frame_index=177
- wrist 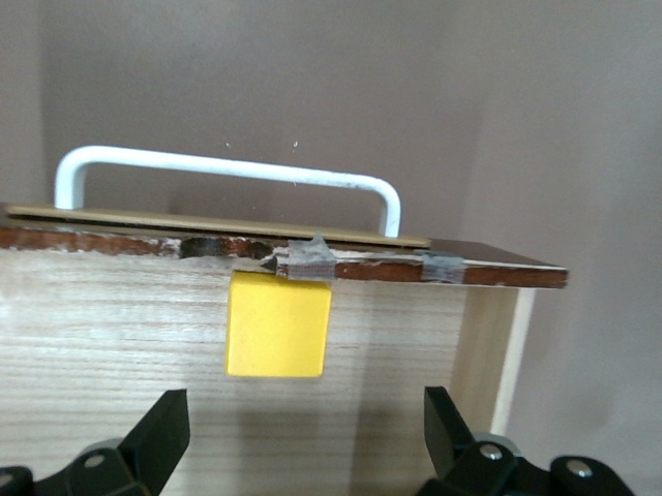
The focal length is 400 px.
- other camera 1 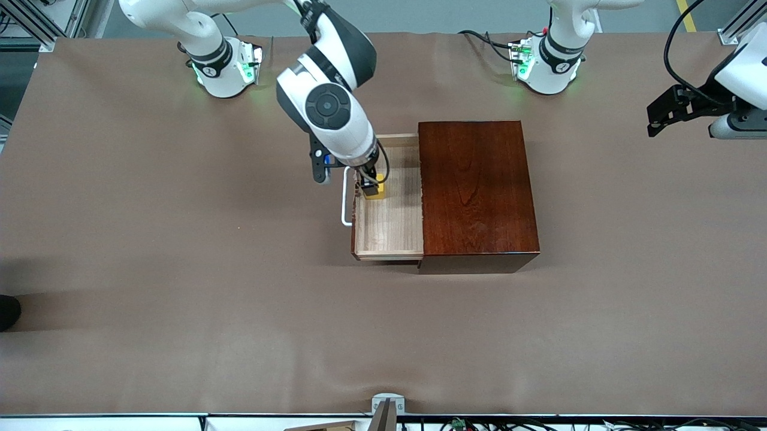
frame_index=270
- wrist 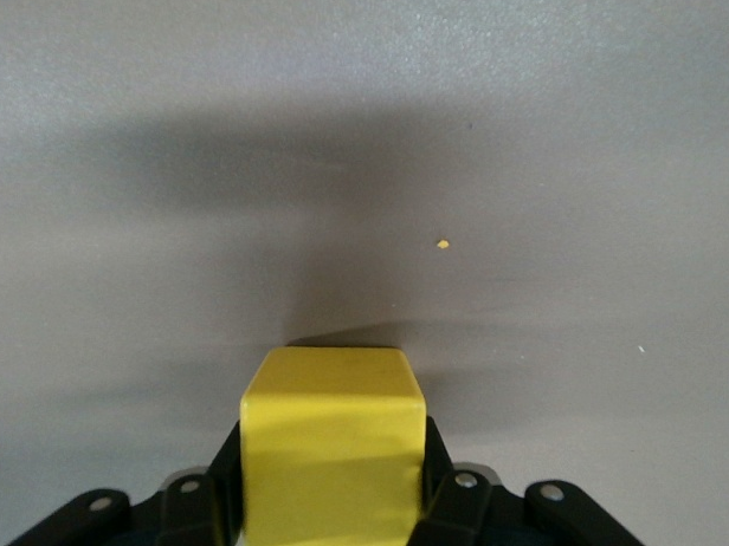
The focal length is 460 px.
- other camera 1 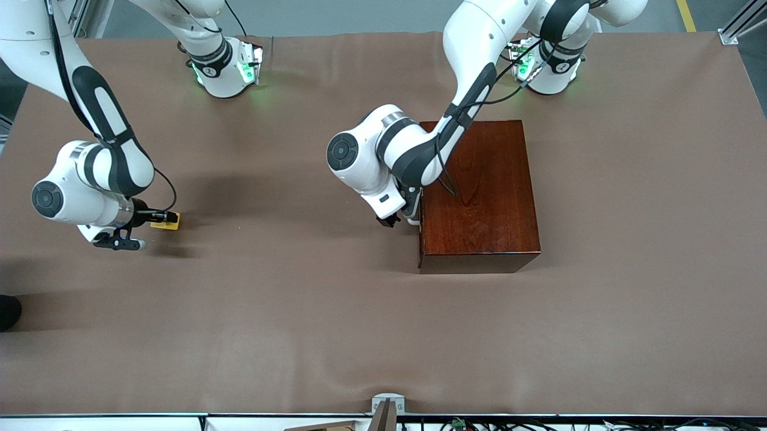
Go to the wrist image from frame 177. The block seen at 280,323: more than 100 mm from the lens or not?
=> yes
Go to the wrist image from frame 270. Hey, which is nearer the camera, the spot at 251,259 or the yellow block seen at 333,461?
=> the yellow block seen at 333,461
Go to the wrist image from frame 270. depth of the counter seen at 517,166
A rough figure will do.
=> approx. 142 mm
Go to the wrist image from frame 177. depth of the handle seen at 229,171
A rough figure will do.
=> approx. 188 mm
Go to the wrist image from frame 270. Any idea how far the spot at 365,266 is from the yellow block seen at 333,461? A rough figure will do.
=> approx. 64 mm
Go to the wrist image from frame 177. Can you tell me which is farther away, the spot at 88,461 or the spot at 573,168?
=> the spot at 573,168
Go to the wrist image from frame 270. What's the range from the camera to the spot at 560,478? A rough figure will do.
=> approx. 187 mm
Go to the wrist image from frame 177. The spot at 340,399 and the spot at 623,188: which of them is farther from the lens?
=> the spot at 623,188
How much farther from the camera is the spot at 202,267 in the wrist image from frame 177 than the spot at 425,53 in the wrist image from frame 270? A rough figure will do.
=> 90 mm
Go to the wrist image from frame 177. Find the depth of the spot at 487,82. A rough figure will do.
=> approx. 345 mm
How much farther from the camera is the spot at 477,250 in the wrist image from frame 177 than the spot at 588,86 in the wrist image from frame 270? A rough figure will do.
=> 89 mm
